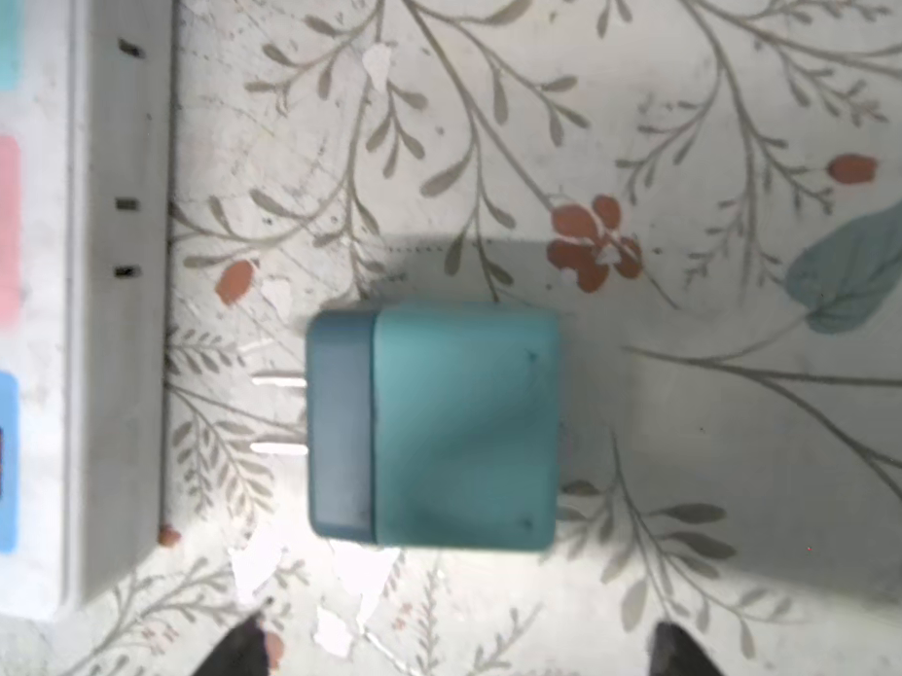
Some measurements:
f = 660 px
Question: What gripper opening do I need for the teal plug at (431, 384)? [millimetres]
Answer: about 45 mm

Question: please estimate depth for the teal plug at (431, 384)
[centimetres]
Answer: about 11.5 cm

